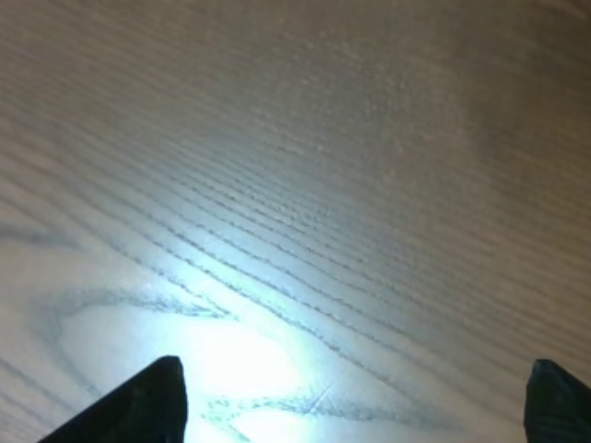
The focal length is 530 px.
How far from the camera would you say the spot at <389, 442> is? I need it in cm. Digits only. 24.2
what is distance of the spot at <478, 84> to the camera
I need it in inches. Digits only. 8.3
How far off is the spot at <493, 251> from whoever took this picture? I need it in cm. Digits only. 22.0
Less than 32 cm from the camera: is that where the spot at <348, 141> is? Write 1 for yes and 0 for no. 1
